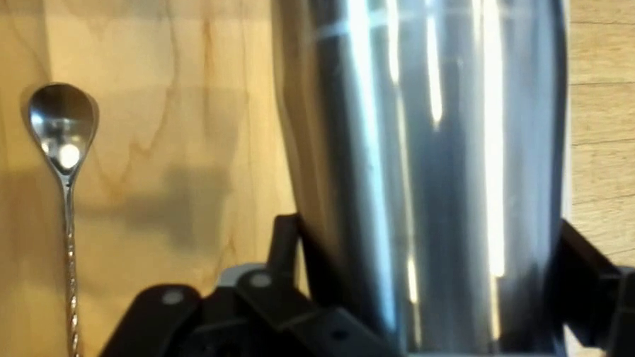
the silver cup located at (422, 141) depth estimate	12.5 centimetres.
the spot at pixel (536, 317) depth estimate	13.6 centimetres.
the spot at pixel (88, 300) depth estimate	25.5 centimetres.
